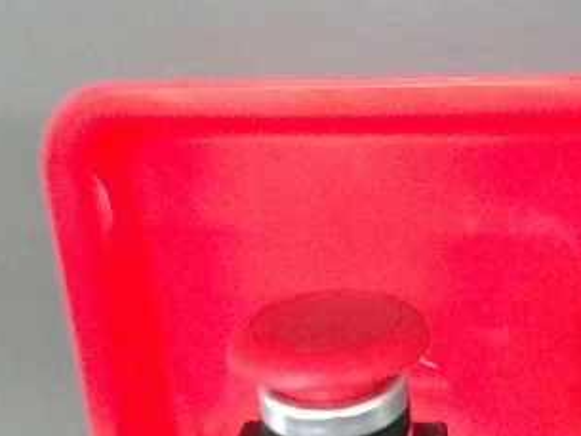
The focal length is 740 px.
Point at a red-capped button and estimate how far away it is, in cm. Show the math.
Pixel: (317, 347)
Edges: (229, 347), (427, 347)
Size in pixels = 427 - 229 = 198 px
Actual size ≈ 3.8 cm
Distance from the camera = focal length · actual size / size in pixels = 740 · 3.8 / 198 = 14.2 cm
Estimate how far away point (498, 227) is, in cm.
28.5
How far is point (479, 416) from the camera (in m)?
0.311
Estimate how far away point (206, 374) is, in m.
0.338
